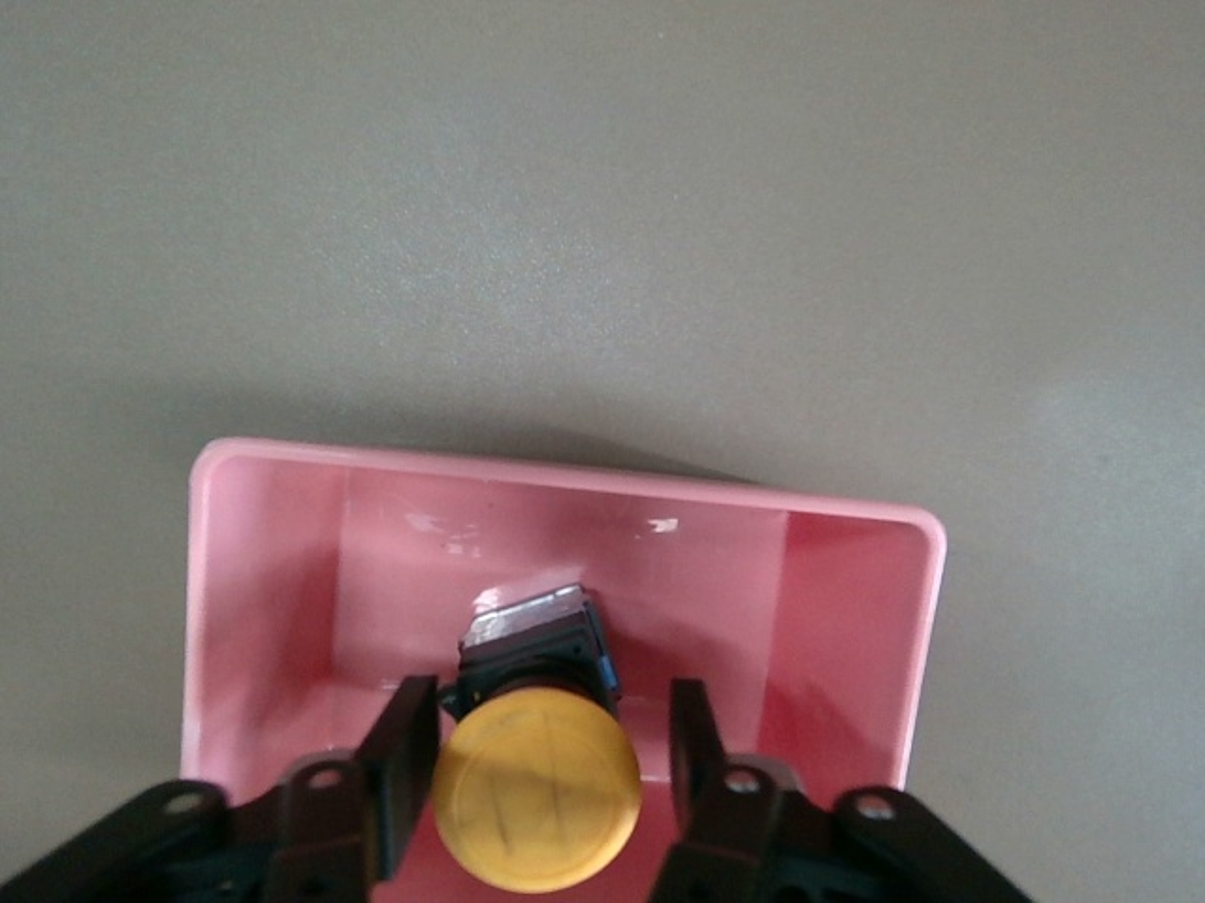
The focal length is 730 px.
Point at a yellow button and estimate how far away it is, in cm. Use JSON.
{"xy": [537, 772], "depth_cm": 13.1}
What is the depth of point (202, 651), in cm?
13.4
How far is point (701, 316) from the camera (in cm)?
20.5
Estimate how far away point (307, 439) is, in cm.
20.0
